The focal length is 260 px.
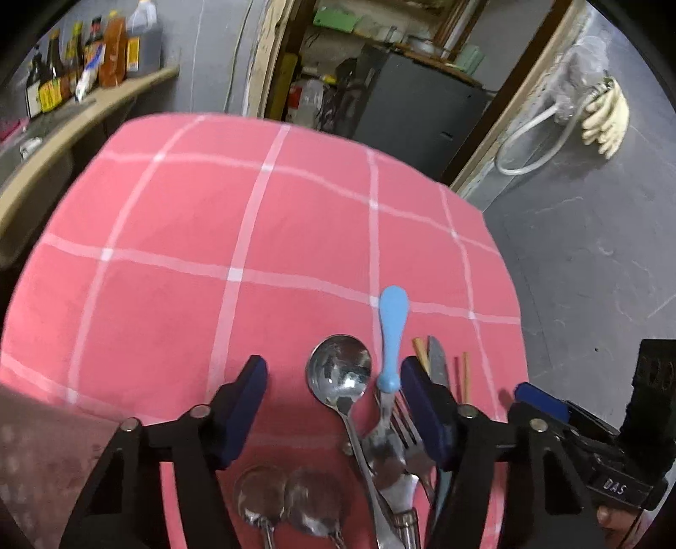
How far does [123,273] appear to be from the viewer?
13.5cm

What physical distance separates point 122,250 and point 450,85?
1.130 metres

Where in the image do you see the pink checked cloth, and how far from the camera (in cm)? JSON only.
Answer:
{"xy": [295, 219], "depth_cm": 19.2}

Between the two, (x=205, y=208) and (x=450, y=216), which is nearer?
(x=205, y=208)

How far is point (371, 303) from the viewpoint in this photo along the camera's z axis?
19.0 centimetres

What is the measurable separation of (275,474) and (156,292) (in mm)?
129

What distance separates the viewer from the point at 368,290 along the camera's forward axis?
19.4cm

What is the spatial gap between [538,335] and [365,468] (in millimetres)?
654

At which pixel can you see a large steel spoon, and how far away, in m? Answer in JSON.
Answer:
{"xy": [338, 371], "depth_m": 0.145}

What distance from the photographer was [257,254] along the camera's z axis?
0.172m

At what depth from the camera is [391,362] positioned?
16.6 cm

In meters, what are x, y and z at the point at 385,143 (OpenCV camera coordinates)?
(0.218, -0.640, 0.954)

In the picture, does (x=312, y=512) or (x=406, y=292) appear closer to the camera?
(x=312, y=512)

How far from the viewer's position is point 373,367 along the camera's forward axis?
0.166 m

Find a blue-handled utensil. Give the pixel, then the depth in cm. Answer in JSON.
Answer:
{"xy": [393, 325], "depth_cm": 18.3}

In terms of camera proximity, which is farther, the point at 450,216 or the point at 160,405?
the point at 450,216

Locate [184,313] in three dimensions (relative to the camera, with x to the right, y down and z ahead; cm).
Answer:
(-9.2, 1.2, 14.1)

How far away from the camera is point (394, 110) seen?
0.813 metres

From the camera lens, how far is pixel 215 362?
136 mm

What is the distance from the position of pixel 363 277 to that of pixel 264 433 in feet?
0.426
